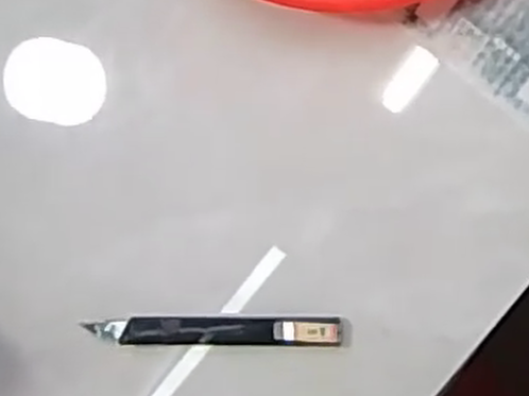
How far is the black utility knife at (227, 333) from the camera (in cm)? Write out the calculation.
Edge pixels: (86, 329), (343, 329)
Real span parallel to the image plane ≈ 13.8 cm
Apparent span = 343 - 86 = 257 px
Focal length ≈ 850 px
Depth = focal length × real span / apparent span = 850 × 13.8 / 257 = 45.6 cm
